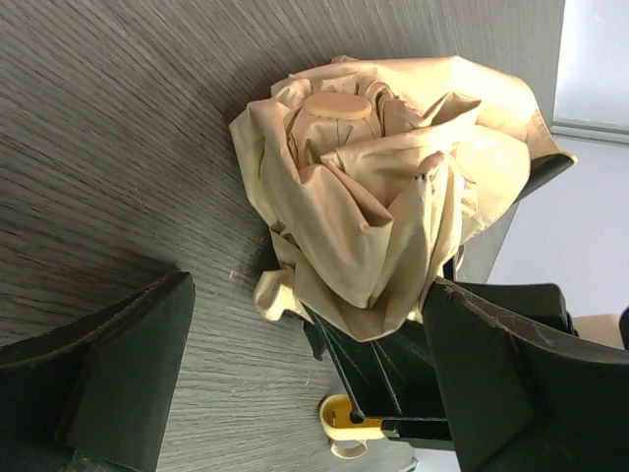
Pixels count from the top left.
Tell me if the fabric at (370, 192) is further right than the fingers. yep
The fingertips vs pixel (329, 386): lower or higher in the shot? higher
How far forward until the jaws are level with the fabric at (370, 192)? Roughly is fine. 2 cm
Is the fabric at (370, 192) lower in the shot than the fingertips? nope
